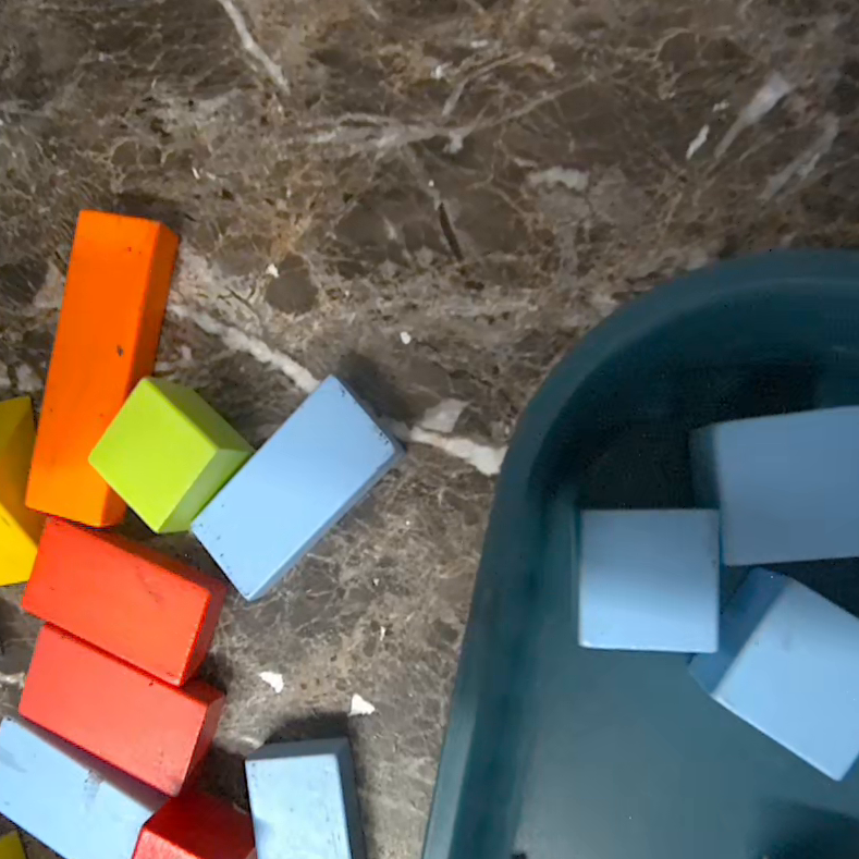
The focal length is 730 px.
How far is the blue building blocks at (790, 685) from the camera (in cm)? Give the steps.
Real span ~ 3.0 cm
Opposite edges: (760, 730), (843, 609)
Span in pixels = sqrt((843 - 760)**2 + (730 - 609)**2) = 147 px
Depth = focal length * real span / span in pixels = 730 * 3.0 / 147 = 14.9 cm
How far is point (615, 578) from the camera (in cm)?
16.9
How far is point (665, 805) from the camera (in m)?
0.192
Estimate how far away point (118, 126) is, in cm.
24.0
